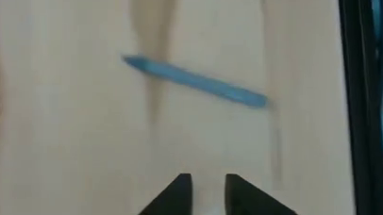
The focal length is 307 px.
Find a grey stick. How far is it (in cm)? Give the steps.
Location: (192, 81)
Edges: (123, 57), (266, 103)
Apparent size = √((266 - 123)² + (103 - 57)²) = 150 px
True size ≈ 9.3 cm
Depth = focal length · true size / apparent size = 307 · 9.3 / 150 = 19.0 cm
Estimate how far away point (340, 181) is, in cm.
19.1
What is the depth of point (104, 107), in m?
0.184
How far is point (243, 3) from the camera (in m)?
0.192
